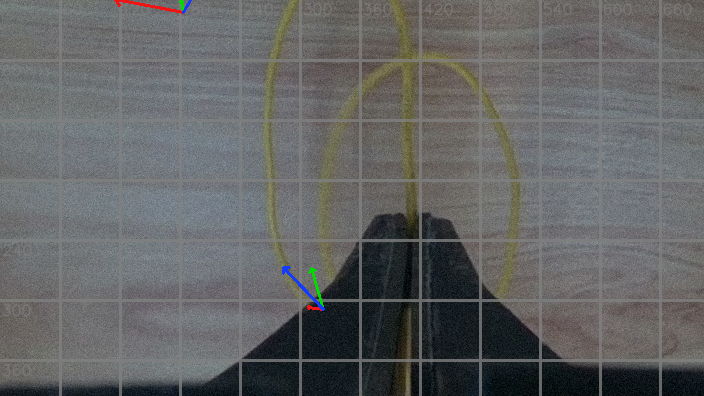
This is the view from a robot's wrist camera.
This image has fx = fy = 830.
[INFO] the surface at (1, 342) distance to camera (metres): 0.294
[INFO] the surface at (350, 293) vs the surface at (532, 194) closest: surface at (350, 293)
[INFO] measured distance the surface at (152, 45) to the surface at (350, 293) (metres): 0.176
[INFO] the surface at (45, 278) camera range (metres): 0.285
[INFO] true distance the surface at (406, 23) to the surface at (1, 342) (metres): 0.176
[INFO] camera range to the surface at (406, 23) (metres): 0.243
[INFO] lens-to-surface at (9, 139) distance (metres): 0.272
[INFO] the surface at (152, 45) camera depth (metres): 0.257
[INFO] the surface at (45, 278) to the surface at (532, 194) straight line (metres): 0.163
